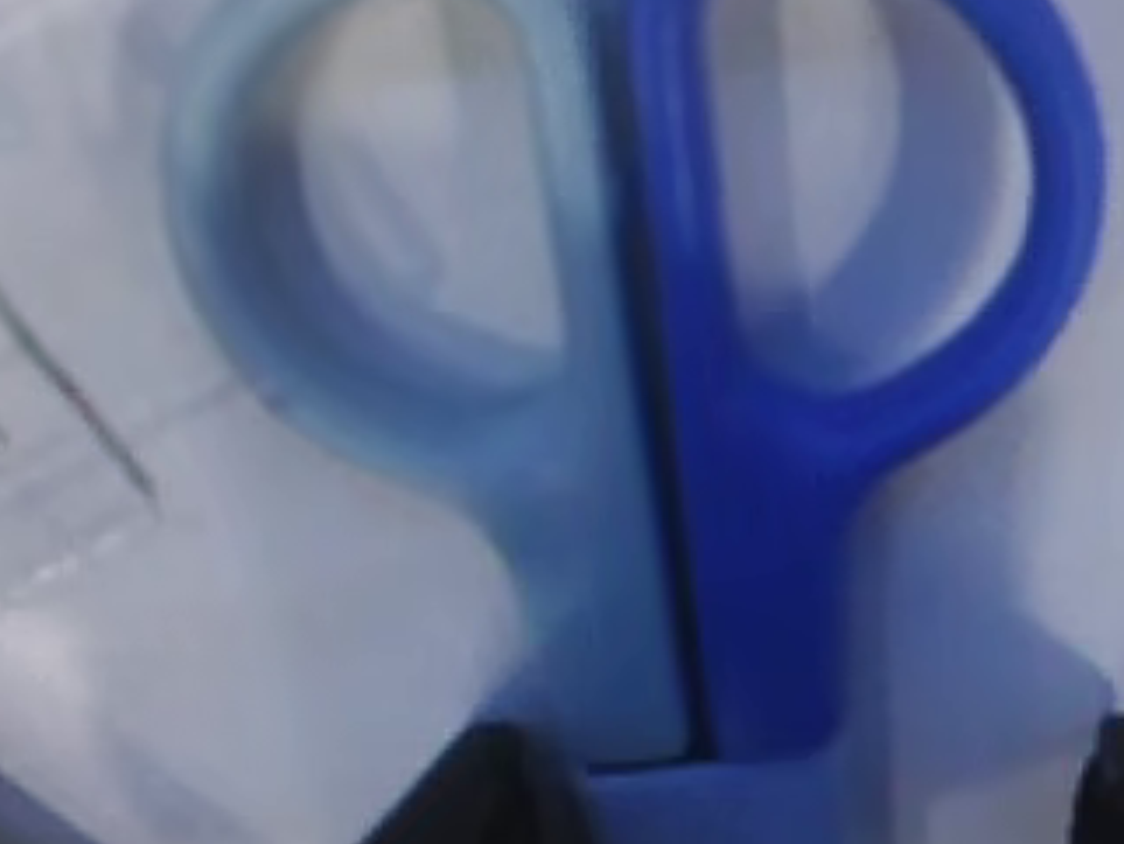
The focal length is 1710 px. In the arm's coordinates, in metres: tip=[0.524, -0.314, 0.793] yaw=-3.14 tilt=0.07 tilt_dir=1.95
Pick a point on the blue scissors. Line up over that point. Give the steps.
Blue scissors: at (705, 513)
Going straight down, the gripper lands at: (798, 771)
Offset right in the image ≈ -0.006 m
Offset up in the image ≈ 0.025 m
Image right, in the arm's axes = (cos(yaw), sin(yaw)) = (cos(-3.14), sin(-3.14)) = (-1.000, -0.002)
Image up, in the arm's axes = (-sin(yaw), cos(yaw)) = (0.002, -1.000)
Move = offset right × image right + offset up × image up = -0.006 × (-1.000, -0.002) + 0.025 × (0.002, -1.000) = (0.006, -0.025) m
Target = tip + move = (0.524, -0.314) + (0.006, -0.025) = (0.530, -0.339) m
Length of the move = √(0.006² + (-0.025)²) = 0.026 m
Lined up before the move (within 0.02 m)? 0.026 ≥ 0.02, so no
